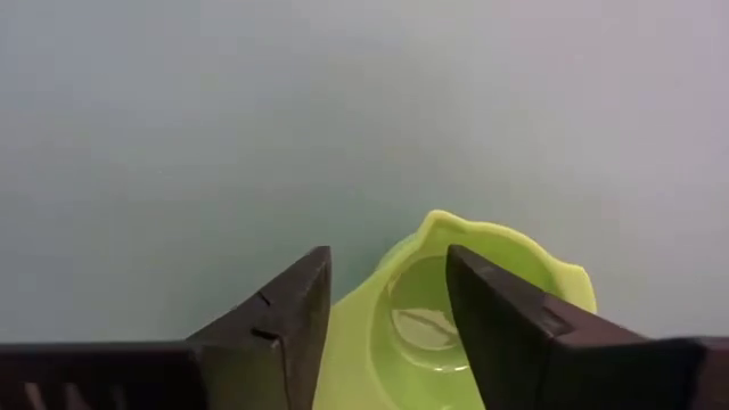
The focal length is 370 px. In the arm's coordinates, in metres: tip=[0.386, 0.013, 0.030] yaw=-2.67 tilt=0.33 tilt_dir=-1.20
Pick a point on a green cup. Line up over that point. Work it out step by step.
Green cup: pixel (417, 290)
Going straight down, the gripper lands at: (386, 248)
Gap right in the image ≈ 0.011 m
Gap up in the image ≈ -0.014 m
Image right, in the arm's axes = (cos(yaw), sin(yaw)) = (cos(-2.67), sin(-2.67)) = (-0.891, -0.454)
Image up, in the arm's axes = (-sin(yaw), cos(yaw)) = (0.454, -0.891)
Move = gap right · image right + gap up · image up = 0.011 · (-0.891, -0.454) + (-0.014) · (0.454, -0.891) = (-0.016, 0.007) m
New position = tip + move = (0.386, 0.013) + (-0.016, 0.007) = (0.370, 0.020) m
Distance to move = √((-0.016)² + 0.007²) = 0.017 m
Lined up to begin with (within 0.02 m)? 0.017 < 0.02, so yes
